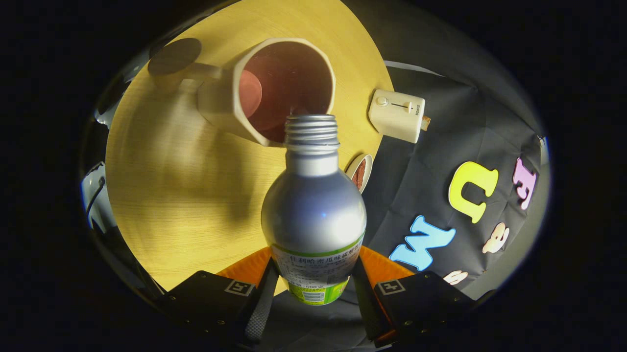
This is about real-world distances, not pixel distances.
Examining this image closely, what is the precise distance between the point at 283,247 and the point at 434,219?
2.783 feet

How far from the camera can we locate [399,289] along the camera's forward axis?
0.061 m

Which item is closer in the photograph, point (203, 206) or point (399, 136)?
point (203, 206)

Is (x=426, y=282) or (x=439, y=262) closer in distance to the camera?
(x=426, y=282)

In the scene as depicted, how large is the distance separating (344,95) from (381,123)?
193 mm

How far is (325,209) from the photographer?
0.076m

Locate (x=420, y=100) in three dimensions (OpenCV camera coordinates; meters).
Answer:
(0.344, -0.315, 0.385)

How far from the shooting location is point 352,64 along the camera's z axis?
328 mm

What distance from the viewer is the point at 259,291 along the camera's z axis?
0.227 feet

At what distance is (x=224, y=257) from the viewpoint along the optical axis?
25.6cm

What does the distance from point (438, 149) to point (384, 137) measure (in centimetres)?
30.4

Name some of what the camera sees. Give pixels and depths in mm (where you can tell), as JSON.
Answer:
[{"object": "table", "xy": [161, 196]}, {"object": "slider", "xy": [410, 107], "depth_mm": 397}, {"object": "cup", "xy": [274, 90]}, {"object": "bottle", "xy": [313, 214], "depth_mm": 75}, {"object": "coaster", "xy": [361, 171], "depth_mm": 552}]

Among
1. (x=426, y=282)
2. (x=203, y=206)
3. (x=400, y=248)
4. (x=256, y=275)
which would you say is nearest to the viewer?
(x=426, y=282)

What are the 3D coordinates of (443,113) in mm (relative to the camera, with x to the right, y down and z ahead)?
(679, -429, 587)

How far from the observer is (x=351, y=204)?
0.275 ft

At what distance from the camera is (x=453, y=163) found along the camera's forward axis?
0.590 meters

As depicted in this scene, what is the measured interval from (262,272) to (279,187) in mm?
73

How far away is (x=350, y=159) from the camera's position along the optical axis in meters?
0.503
